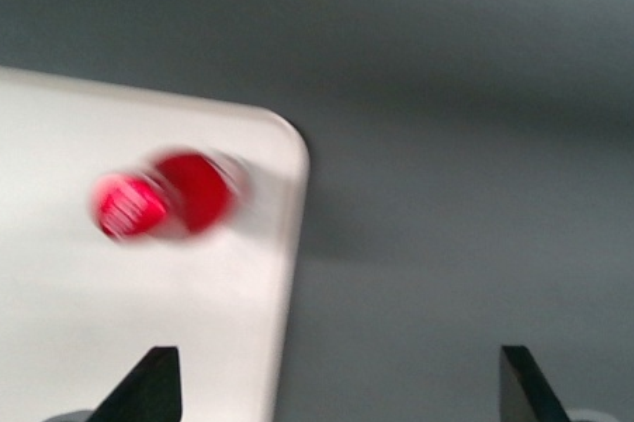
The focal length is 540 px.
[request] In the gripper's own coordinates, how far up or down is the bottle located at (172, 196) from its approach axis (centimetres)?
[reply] 3.1 centimetres up
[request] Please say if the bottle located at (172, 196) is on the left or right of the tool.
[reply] Left
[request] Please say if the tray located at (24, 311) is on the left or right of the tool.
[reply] Left
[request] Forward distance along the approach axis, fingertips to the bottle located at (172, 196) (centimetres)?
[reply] Approximately 8.6 centimetres
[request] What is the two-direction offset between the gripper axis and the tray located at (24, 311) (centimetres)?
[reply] 23.2 centimetres left; 7.3 centimetres down
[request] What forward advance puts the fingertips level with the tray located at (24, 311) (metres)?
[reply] Approximately 0.213 metres
